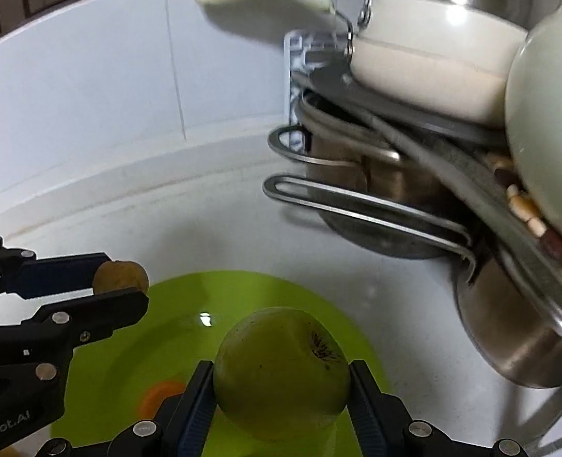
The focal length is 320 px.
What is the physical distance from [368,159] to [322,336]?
0.523 feet

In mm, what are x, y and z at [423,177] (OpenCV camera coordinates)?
(103, -41, 215)

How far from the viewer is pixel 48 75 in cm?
24.7

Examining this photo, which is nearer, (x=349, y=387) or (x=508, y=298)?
(x=349, y=387)

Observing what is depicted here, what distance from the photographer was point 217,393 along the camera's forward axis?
94mm

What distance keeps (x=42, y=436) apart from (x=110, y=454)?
0.609ft

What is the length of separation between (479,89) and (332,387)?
0.657 ft

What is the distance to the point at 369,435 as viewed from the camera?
0.07 meters

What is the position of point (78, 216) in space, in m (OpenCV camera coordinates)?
(-0.250, -0.025, 0.338)

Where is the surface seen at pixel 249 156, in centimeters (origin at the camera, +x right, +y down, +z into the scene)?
(-3.9, -9.0, 39.1)

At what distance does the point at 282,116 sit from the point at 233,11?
0.15 m

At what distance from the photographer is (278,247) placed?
0.29 metres

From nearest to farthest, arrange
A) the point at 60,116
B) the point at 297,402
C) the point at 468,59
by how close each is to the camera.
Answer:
1. the point at 297,402
2. the point at 468,59
3. the point at 60,116

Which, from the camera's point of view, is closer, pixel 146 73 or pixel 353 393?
pixel 353 393

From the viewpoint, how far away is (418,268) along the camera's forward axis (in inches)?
10.57

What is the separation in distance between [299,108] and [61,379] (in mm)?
260

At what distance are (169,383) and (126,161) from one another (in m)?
0.28

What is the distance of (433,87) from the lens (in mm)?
183

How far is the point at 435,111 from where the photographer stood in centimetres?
19.2

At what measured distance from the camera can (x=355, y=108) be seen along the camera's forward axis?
0.717 feet

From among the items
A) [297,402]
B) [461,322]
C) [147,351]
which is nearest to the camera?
[297,402]

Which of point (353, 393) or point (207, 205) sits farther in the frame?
point (207, 205)

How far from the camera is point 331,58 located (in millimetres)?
311
